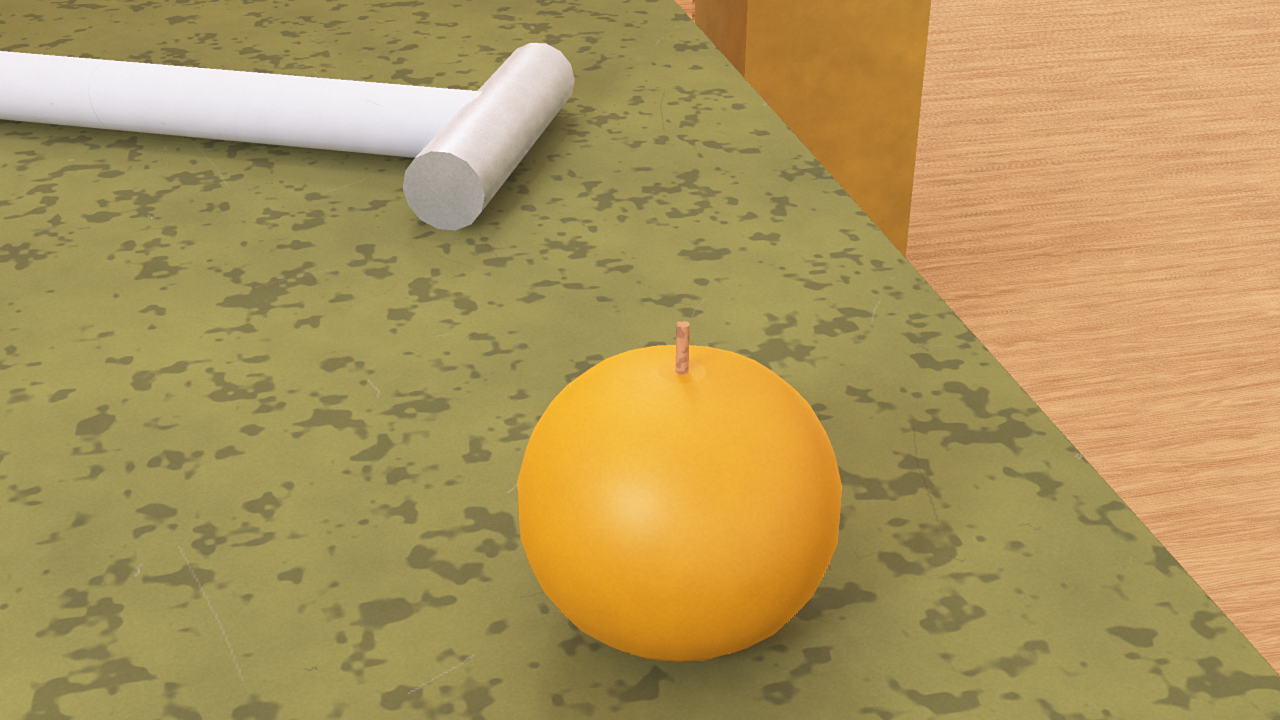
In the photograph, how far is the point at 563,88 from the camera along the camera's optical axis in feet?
1.85

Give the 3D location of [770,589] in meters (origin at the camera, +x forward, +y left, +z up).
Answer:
(0.287, -0.024, -0.042)

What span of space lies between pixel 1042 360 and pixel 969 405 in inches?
61.41

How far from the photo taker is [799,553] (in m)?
0.29

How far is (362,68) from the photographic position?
62.8 centimetres

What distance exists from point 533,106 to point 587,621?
0.908ft

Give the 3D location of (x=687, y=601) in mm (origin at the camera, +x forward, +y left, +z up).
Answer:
(282, -9, -44)

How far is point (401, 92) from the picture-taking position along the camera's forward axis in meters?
0.53

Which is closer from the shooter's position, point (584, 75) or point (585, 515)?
point (585, 515)

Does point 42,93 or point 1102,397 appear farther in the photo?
point 1102,397

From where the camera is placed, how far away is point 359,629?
1.053ft

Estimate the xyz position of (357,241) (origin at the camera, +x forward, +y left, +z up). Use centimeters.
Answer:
(48.5, 8.8, 3.7)

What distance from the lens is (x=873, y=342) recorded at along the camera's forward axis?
0.43 metres

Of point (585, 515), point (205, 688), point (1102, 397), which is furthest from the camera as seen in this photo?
point (1102, 397)

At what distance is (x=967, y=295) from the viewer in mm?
2058

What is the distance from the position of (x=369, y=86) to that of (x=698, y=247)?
0.14m

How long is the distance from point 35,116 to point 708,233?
0.831ft

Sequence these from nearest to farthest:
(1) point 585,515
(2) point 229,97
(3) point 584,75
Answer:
(1) point 585,515
(2) point 229,97
(3) point 584,75

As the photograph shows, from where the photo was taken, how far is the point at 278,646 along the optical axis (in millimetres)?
316

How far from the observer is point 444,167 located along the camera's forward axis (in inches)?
18.98

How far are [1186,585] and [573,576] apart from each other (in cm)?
13.9

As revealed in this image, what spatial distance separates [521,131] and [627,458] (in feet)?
0.85

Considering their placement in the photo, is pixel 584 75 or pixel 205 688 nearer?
pixel 205 688
